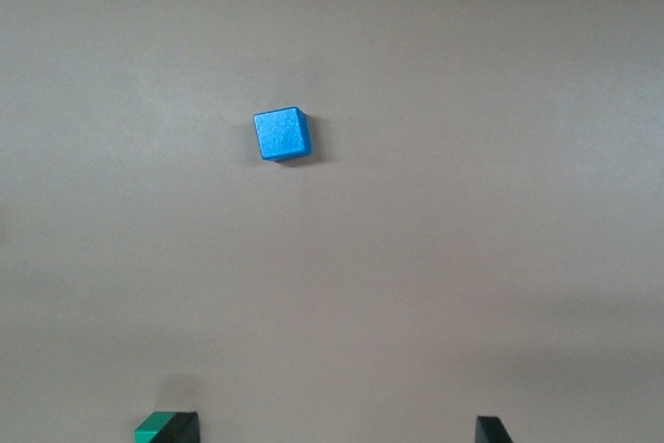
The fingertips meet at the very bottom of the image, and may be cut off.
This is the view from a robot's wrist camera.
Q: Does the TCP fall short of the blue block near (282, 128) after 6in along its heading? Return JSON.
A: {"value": true}
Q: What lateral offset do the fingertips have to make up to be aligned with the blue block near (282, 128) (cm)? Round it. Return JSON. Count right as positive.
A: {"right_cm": -8}
